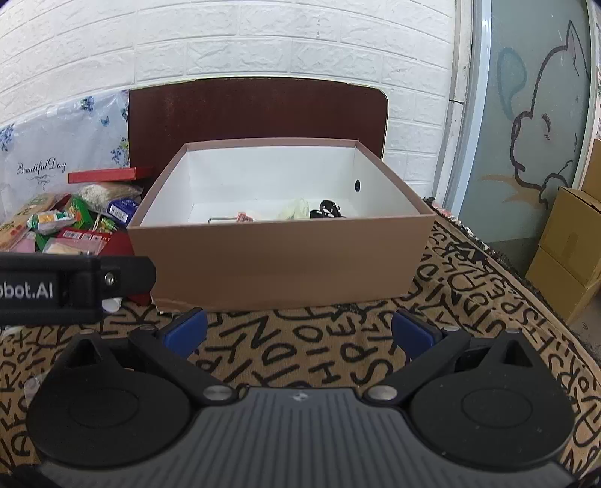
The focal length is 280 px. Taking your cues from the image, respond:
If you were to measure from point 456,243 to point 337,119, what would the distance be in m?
0.31

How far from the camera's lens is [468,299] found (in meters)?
0.30

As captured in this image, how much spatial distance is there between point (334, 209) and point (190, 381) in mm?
386

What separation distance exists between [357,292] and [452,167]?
20.89 inches

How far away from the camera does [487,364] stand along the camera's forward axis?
2.37 inches

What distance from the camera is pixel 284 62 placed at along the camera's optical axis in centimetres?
44.5

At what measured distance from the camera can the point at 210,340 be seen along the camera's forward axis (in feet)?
0.86

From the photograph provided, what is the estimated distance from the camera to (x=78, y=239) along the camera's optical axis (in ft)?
0.97

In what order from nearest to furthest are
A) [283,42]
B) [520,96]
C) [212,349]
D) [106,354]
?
[106,354] < [212,349] < [283,42] < [520,96]

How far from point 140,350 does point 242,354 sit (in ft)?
0.64

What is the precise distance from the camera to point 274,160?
462mm

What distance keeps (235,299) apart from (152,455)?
0.832ft

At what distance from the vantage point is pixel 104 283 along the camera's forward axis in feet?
0.32

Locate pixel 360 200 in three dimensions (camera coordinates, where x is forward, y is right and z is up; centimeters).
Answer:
(47.0, 9.9, 7.8)

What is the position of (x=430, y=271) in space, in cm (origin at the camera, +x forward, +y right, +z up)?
(36.6, 18.1, -3.6)

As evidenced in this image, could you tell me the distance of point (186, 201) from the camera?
43.0 cm

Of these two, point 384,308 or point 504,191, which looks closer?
point 384,308

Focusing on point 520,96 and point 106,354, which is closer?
point 106,354

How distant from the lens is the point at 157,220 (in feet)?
0.96

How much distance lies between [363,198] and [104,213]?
0.42 metres

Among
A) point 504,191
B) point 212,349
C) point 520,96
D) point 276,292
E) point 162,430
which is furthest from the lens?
point 504,191

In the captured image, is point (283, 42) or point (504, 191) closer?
point (283, 42)

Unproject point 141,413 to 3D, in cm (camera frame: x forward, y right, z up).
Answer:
(4.4, -3.4, -3.6)
